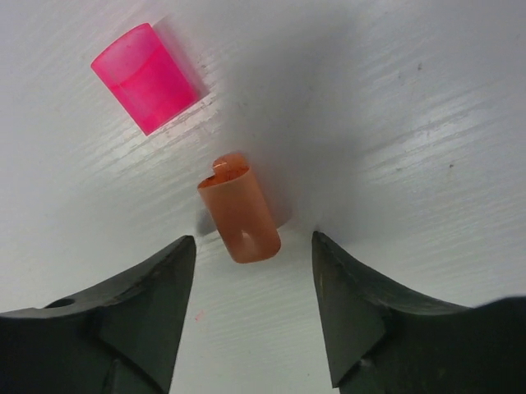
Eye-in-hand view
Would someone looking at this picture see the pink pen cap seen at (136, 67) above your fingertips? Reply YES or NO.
YES

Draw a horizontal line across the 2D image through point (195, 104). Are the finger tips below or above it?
below

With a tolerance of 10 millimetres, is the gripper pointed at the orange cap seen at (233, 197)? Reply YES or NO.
NO

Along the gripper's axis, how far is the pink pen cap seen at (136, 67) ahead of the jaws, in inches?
1 inch

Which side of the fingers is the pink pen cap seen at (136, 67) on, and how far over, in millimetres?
left: 41 millimetres

